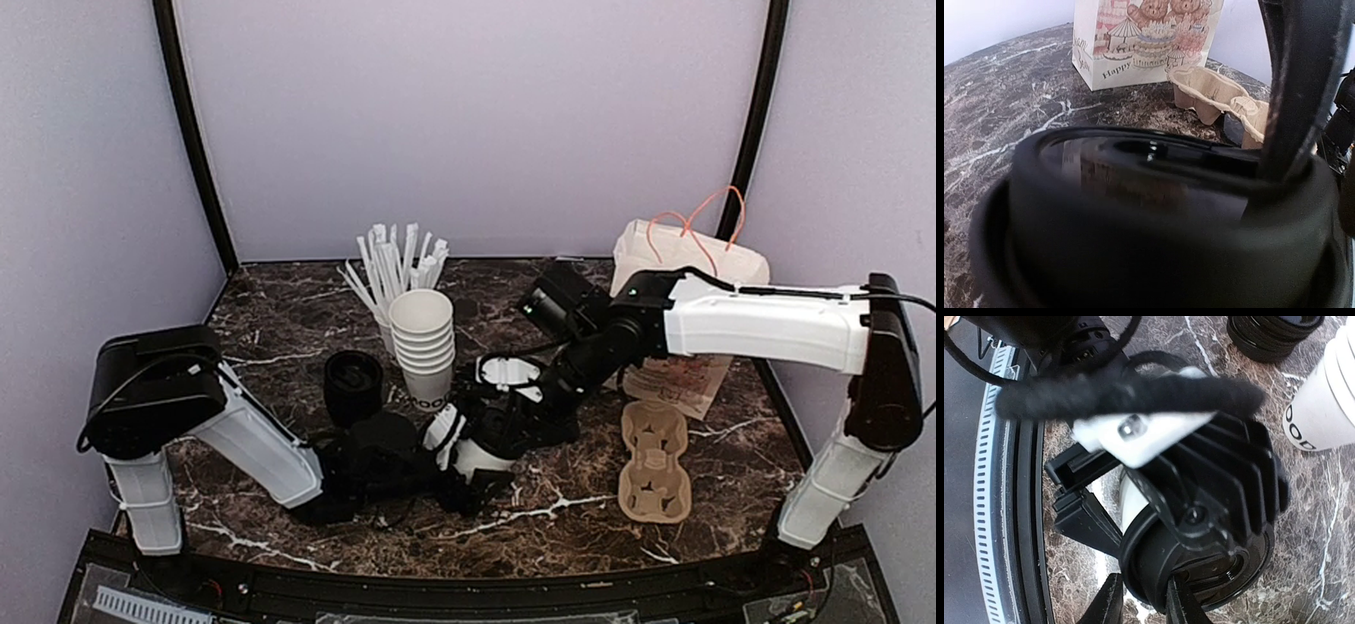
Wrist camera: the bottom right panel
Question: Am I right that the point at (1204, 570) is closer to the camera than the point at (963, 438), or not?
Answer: yes

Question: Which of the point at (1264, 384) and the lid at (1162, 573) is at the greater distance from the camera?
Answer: the point at (1264, 384)

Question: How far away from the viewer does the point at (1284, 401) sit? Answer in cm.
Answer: 21.4 centimeters

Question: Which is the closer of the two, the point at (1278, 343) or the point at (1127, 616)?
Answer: the point at (1127, 616)

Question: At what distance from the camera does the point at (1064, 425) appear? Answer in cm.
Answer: 24.4 centimeters

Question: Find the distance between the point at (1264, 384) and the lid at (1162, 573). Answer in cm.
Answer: 23.9 centimeters

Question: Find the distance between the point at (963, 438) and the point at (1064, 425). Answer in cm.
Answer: 19.6 centimeters

